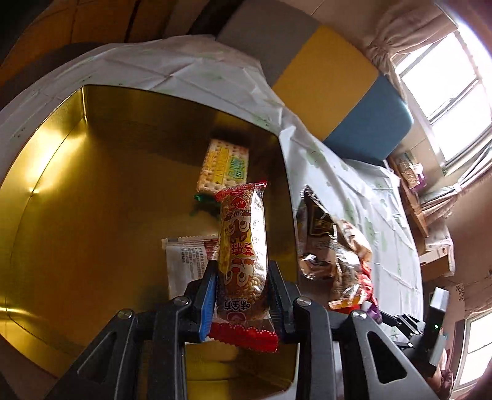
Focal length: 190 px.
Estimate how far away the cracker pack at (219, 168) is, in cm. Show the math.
Actual span ≈ 4.7 cm
Edge pixels: (202, 164), (246, 176)
Span in the image = √((246 − 202)² + (176 − 164)²) = 46 px
Depth = focal length × actual span / span in the image = 190 × 4.7 / 46 = 19.4 cm
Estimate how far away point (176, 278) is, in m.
0.13
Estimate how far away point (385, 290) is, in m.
0.31
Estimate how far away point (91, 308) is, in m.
0.10
